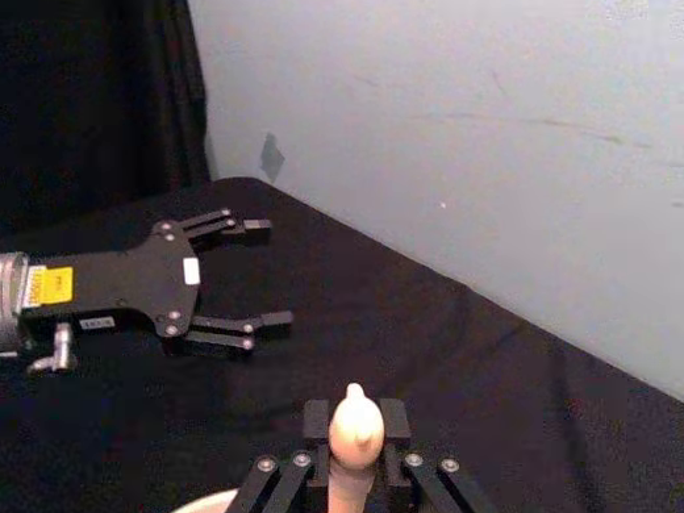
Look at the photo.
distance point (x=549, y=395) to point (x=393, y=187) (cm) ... 27
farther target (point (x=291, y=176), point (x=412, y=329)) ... point (x=291, y=176)
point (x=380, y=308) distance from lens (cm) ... 49
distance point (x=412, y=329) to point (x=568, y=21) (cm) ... 27
